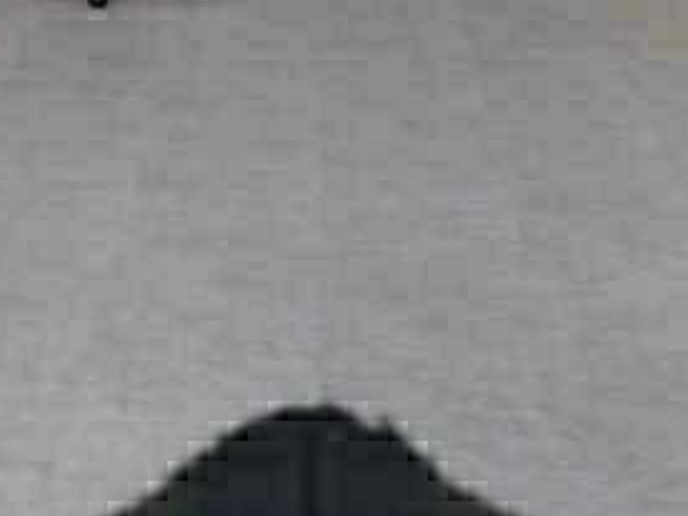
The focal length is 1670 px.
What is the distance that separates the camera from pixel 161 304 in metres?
3.010

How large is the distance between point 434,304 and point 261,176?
0.724 metres

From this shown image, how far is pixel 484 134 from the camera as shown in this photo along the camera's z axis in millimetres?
3933

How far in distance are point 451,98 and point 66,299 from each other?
1.485m

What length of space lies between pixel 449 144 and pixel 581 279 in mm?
790

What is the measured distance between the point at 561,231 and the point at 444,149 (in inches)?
20.97

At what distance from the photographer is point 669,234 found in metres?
3.387

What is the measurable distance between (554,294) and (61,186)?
110.9 cm

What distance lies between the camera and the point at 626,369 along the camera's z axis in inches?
110.79

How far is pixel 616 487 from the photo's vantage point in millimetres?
2453

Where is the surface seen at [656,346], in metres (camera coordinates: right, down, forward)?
(0.546, 0.155, 2.901)

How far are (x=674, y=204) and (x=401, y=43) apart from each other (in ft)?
4.242

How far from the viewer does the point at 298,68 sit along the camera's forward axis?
4374 millimetres

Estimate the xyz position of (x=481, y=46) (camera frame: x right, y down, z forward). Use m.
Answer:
(0.378, -0.581, 4.627)

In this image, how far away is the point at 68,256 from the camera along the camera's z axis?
3.191 meters

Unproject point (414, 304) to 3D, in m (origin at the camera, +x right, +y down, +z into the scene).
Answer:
(0.128, 0.085, 3.039)

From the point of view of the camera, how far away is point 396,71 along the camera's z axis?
4.373m

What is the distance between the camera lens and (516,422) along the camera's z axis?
8.640 feet
